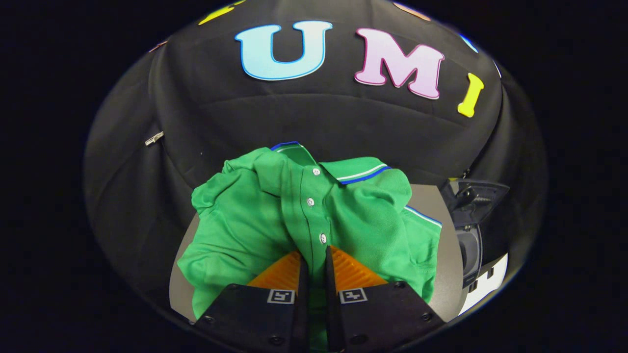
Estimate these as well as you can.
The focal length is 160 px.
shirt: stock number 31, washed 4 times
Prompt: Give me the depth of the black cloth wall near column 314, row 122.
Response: about 22.8in

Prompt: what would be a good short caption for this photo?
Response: robot gripper reaching for a polo shirt

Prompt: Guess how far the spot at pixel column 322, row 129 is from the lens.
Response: about 23.7in

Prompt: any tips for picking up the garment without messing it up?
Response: pinch the fabric gently, avoid tugging the buttons

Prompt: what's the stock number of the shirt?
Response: 31

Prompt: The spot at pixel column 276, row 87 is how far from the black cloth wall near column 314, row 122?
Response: about 8.6in

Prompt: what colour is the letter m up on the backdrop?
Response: it's a light pinkish purple.

